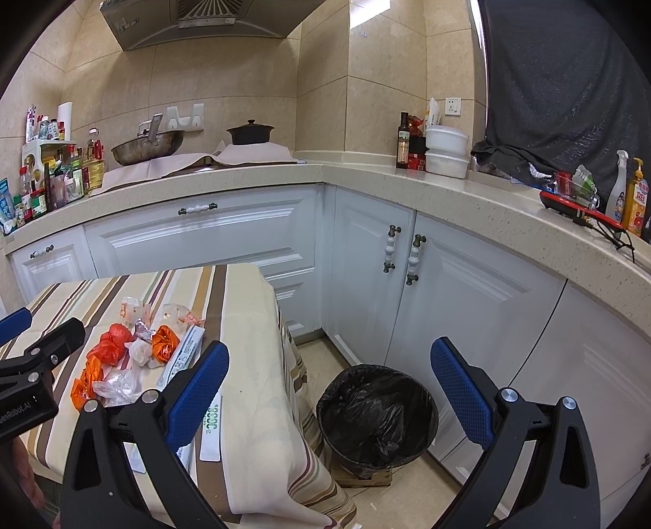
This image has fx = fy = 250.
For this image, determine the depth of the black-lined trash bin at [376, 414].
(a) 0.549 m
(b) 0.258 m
(a)
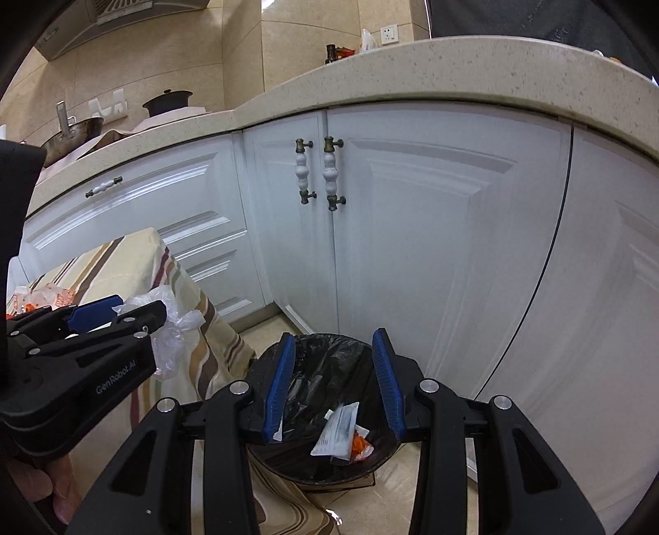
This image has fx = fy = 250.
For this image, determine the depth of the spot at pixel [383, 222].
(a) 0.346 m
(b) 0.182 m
(a)
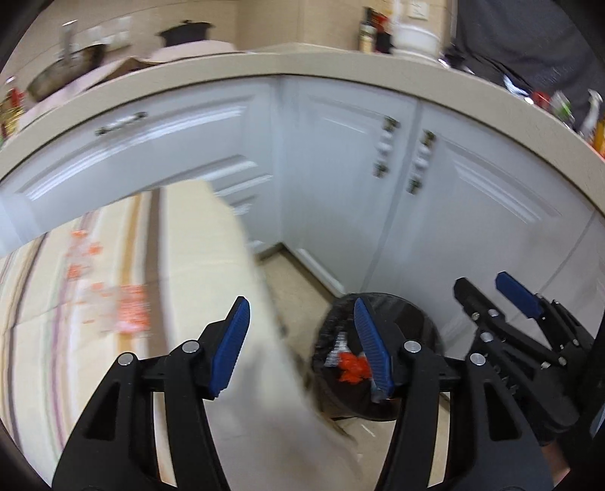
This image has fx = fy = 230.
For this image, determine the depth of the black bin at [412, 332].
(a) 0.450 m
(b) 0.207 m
(a)
